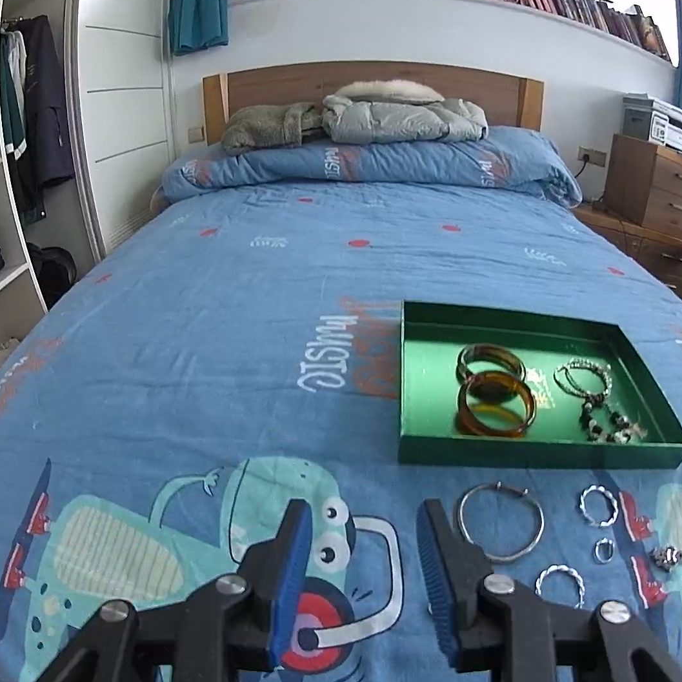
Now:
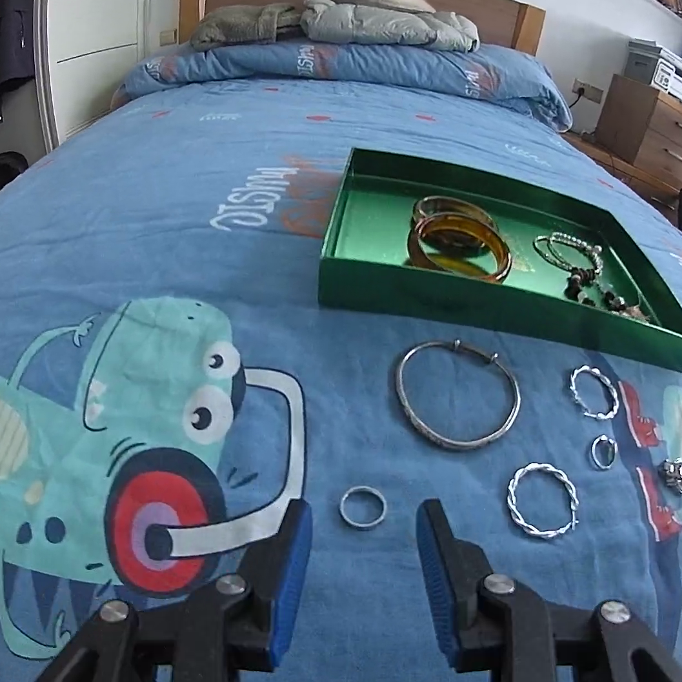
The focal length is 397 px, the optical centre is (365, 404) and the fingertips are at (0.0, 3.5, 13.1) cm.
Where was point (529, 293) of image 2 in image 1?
[549, 443]
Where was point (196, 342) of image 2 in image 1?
[312, 497]
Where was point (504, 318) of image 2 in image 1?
[532, 457]
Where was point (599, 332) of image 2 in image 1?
[604, 456]
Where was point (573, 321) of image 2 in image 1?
[584, 453]
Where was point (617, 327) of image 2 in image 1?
[618, 451]
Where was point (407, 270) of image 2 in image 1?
[461, 439]
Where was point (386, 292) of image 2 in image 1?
[446, 451]
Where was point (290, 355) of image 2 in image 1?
[383, 505]
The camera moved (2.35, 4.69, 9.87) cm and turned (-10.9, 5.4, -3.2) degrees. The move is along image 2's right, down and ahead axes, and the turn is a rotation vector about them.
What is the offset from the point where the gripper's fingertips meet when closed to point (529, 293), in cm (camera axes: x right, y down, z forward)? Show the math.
Same point in image 1: (549, 443)
Lens distortion: too large to triangulate
Depth ≈ 21.6 cm
Right of the camera ≈ 9.8 cm
Down from the camera ≈ -6.6 cm
Offset = (right, down, depth) - fingertips = (9.8, -6.6, 21.6) - (0.0, 3.5, 13.1) = (9.8, -10.1, 8.5) cm
Is that point where the fingertips would close? no
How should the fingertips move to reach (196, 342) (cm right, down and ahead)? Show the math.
Same point in image 1: (312, 497)
Lens distortion: too large to triangulate
Depth ≈ 21.3 cm
Right of the camera ≈ -9.8 cm
Down from the camera ≈ -3.6 cm
Offset = (right, down, depth) - fingertips = (-9.8, -3.6, 21.3) - (0.0, 3.5, 13.1) = (-9.8, -7.1, 8.2) cm
Is that point where the fingertips would close? no
